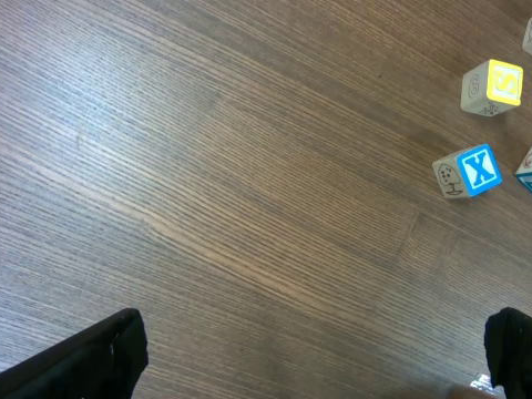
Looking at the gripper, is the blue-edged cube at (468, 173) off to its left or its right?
For the blue-edged cube at (468, 173), it's right.
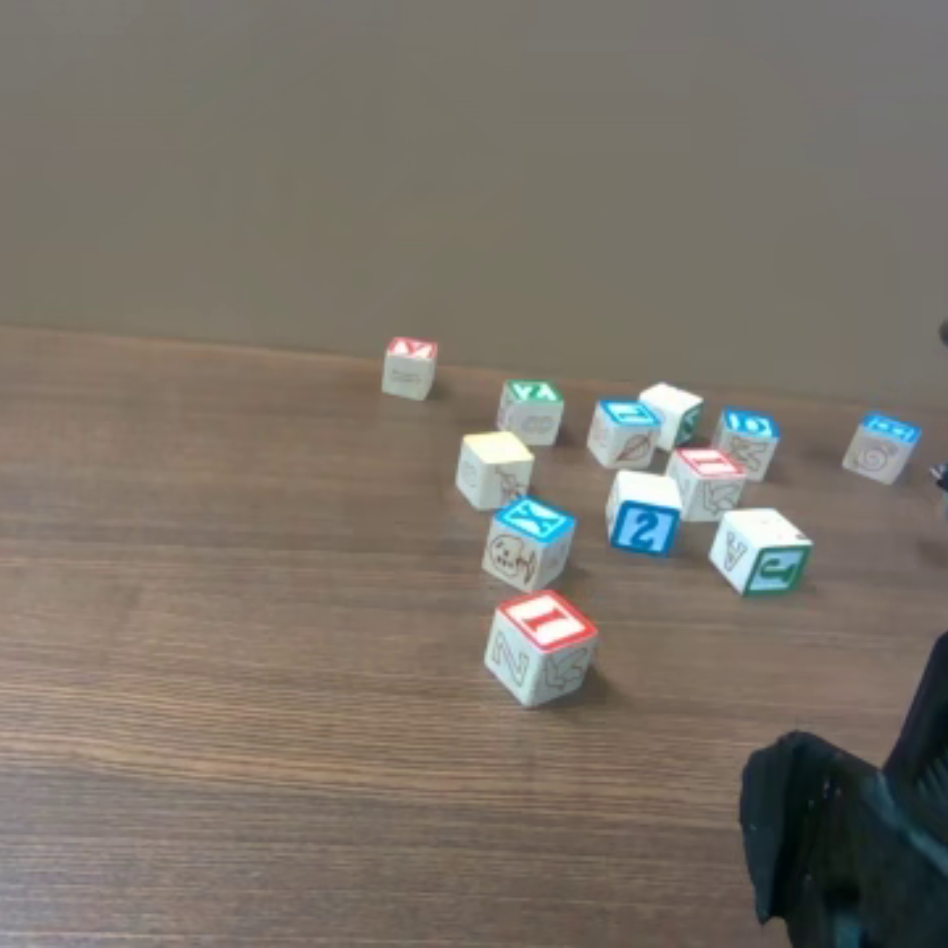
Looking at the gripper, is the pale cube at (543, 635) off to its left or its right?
For the pale cube at (543, 635), it's right.
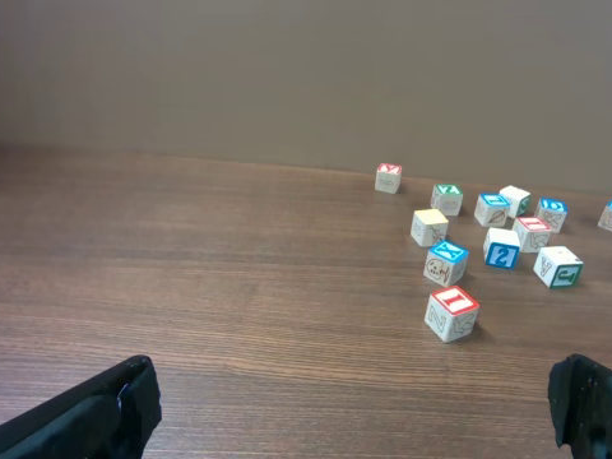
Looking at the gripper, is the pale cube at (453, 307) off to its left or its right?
For the pale cube at (453, 307), it's right.
